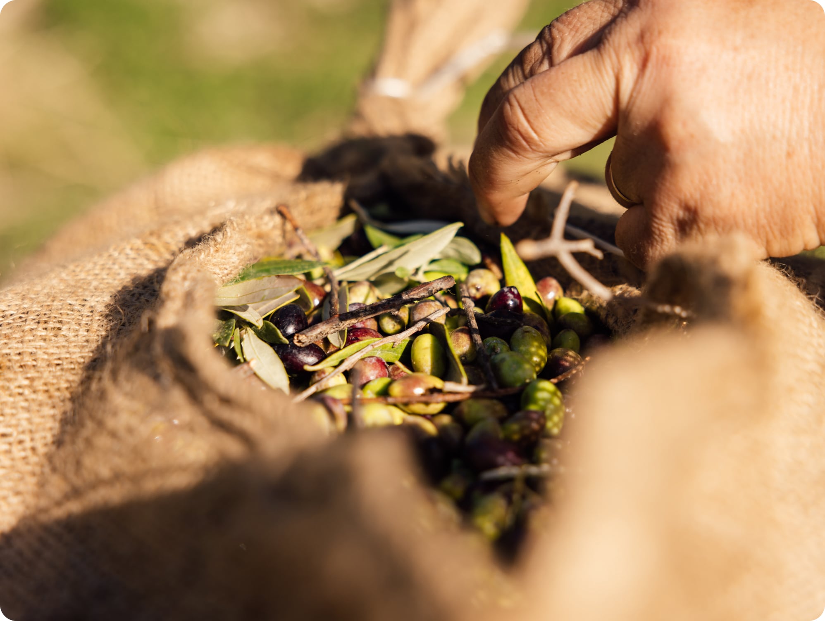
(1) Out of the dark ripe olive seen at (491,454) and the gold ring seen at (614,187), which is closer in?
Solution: the dark ripe olive
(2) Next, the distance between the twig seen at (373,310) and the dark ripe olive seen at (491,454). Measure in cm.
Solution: 8.4 cm
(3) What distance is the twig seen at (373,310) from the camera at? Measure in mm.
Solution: 287 mm
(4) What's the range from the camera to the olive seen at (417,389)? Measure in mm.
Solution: 259 mm
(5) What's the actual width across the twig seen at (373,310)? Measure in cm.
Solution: 0.5 cm
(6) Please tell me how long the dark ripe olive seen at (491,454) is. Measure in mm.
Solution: 18 mm
